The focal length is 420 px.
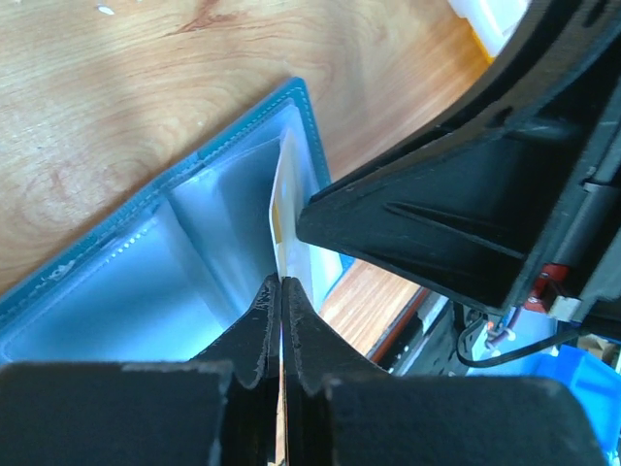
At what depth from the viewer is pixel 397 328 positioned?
0.317 m

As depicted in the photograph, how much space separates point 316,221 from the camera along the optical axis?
6.26 inches

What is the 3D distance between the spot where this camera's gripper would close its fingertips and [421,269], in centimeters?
5.2

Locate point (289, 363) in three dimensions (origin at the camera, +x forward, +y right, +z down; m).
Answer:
(0.077, -0.004, 0.024)

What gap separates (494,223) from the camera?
14.6 centimetres

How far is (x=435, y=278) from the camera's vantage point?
155mm

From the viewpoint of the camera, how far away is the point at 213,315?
0.508 ft

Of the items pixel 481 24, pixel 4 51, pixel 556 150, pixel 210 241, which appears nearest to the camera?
pixel 4 51

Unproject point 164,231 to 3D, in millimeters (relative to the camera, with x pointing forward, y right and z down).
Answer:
(134, -48, 0)

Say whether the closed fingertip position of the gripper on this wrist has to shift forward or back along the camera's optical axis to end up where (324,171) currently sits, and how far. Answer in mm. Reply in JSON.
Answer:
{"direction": "forward", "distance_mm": 48}

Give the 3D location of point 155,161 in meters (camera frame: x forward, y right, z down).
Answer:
(0.134, -0.051, -0.023)

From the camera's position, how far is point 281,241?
15.2cm

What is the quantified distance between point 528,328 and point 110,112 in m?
0.584

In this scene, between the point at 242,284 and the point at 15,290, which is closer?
the point at 15,290

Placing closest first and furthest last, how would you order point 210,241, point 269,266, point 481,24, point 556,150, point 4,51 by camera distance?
point 4,51, point 556,150, point 210,241, point 269,266, point 481,24

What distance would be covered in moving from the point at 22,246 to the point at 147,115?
0.053m

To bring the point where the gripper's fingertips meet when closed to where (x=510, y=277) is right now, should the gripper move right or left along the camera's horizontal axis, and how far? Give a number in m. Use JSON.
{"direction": "right", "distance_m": 0.077}

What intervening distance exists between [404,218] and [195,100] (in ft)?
0.274

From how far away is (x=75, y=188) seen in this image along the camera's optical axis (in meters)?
0.116

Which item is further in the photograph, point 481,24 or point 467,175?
point 481,24

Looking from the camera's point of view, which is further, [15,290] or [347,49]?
[347,49]

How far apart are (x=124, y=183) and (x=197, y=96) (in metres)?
0.040

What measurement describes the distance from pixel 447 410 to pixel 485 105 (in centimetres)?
14.3

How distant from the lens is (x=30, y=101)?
0.105 m

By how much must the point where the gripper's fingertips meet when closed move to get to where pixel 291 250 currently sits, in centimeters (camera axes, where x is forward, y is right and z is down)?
(1.2, 0.3, -1.2)

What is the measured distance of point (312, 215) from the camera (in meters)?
0.159

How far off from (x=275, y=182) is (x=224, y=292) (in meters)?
0.046
